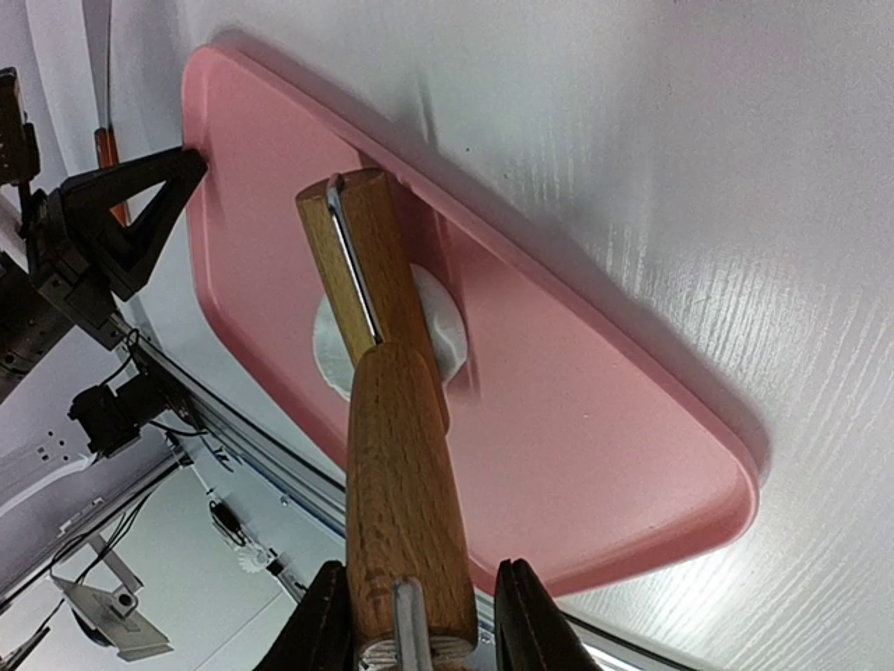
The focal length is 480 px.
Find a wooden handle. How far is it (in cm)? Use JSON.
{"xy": [405, 517], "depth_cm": 9.1}
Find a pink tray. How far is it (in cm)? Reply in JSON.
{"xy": [597, 474], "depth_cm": 17.8}
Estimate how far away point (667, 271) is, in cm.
12.0
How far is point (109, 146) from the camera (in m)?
0.329
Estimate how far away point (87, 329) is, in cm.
20.5
